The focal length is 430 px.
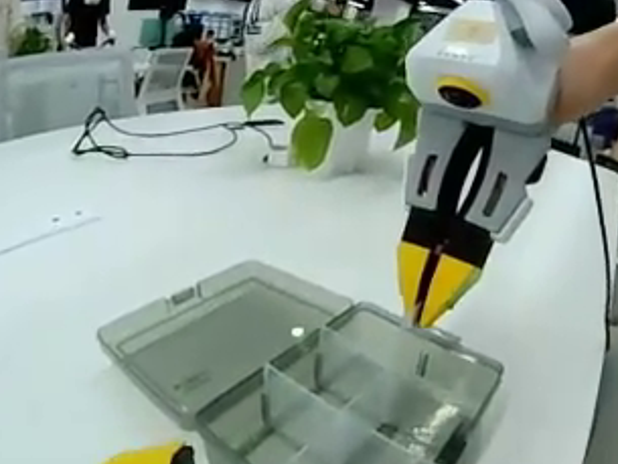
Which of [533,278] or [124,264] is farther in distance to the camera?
[533,278]

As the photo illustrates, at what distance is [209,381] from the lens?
0.798 feet

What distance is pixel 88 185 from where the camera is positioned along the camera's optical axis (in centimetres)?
60.0

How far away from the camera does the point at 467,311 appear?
384 mm

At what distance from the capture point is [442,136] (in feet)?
0.785

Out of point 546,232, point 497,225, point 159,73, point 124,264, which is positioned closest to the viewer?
point 497,225

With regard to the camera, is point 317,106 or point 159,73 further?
point 159,73

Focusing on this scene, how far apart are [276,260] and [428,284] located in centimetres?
23.1

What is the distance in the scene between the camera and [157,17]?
3.316 metres

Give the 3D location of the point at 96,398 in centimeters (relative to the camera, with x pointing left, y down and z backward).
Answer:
(15.3, 10.5, -25.0)

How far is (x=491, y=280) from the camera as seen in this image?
1.464ft

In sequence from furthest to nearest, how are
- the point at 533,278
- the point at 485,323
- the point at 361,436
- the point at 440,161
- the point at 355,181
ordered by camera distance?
1. the point at 355,181
2. the point at 533,278
3. the point at 485,323
4. the point at 440,161
5. the point at 361,436

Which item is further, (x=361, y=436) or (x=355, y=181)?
(x=355, y=181)

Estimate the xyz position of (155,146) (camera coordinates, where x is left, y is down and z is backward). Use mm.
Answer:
(320, -170, -819)

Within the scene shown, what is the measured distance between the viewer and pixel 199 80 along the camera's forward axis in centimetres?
423.3

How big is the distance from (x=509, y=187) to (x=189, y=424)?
21.5cm

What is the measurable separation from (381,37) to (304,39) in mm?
137

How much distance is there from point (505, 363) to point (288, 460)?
0.652 feet

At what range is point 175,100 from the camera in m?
2.900

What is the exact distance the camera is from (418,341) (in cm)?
27.8

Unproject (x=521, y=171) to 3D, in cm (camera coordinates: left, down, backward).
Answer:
(-11.3, -3.5, -20.9)

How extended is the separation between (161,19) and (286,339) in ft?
12.357

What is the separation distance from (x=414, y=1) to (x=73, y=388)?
5.929 metres
